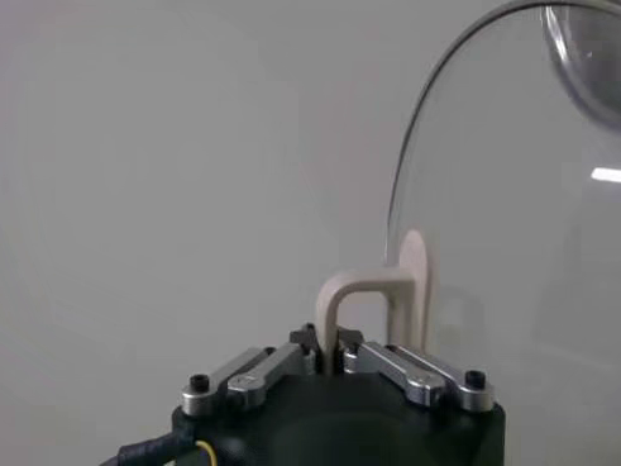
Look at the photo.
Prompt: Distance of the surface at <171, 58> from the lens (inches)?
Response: approx. 23.6 in

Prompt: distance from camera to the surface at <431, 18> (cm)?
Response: approx. 54.2 cm

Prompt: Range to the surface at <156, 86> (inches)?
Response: approx. 23.9 in

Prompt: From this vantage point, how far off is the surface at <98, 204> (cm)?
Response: approx. 63.3 cm

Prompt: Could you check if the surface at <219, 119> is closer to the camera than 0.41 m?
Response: no

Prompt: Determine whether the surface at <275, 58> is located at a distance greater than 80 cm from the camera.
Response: no

